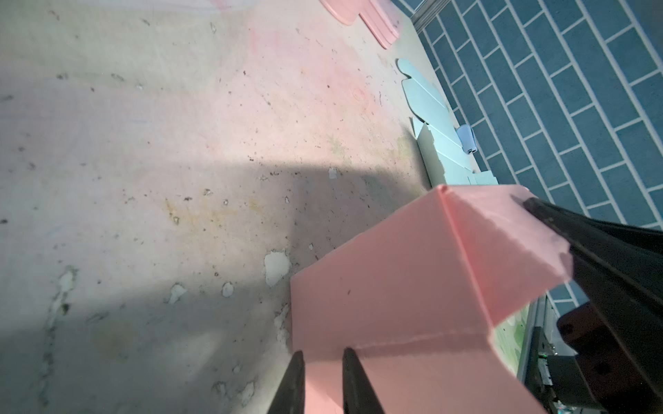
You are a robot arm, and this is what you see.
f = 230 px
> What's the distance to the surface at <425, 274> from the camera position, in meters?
0.075
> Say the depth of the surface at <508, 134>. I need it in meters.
0.594
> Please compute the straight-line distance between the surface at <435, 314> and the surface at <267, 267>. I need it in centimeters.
9.9
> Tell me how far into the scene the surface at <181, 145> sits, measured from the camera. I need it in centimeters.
13.4
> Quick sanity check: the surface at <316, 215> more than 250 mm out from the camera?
No.
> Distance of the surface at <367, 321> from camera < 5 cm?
No.
